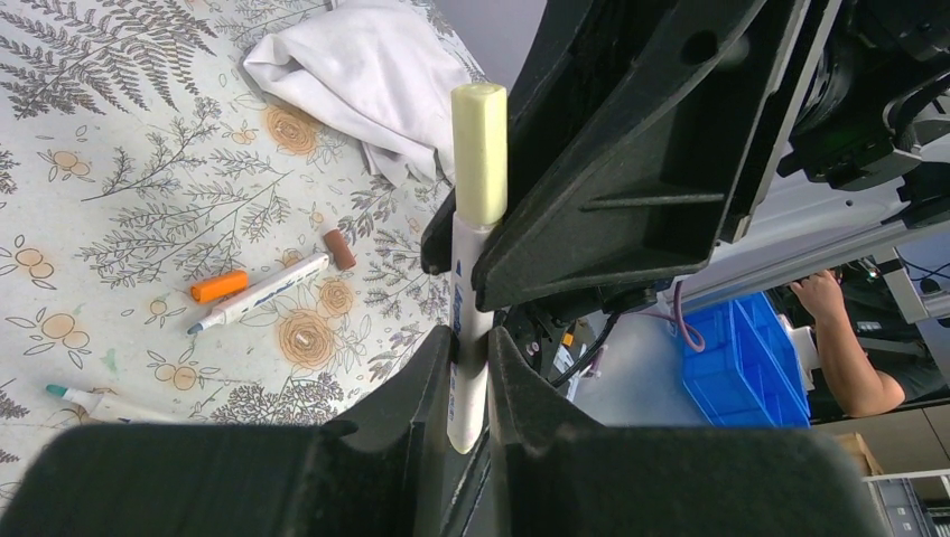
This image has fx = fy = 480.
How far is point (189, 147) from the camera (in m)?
0.31
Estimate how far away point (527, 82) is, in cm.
14.0
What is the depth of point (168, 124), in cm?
30.8
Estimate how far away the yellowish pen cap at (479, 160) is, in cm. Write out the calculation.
True span ≈ 3.2 cm
Edges: (479, 83), (479, 225)
Span in pixels = 225 - 83 = 142 px
Depth = focal length * true span / span in pixels = 480 * 3.2 / 142 = 10.8 cm
